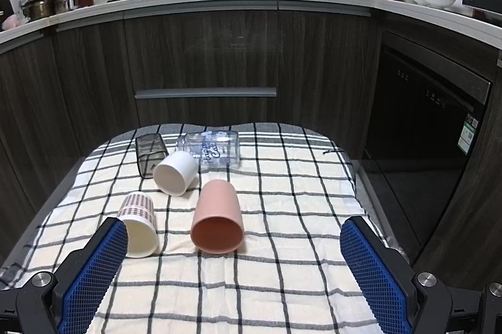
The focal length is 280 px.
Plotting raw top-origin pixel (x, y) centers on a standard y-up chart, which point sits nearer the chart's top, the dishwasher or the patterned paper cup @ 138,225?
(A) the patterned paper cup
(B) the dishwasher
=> A
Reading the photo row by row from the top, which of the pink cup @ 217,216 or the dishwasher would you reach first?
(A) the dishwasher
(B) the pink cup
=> A
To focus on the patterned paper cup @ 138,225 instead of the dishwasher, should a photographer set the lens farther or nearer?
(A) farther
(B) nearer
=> B
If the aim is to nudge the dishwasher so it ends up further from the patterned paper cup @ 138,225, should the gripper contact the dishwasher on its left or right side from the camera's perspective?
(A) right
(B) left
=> B
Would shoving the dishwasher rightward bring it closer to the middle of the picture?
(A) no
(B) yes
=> A
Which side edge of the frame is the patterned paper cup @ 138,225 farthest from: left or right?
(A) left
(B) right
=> B
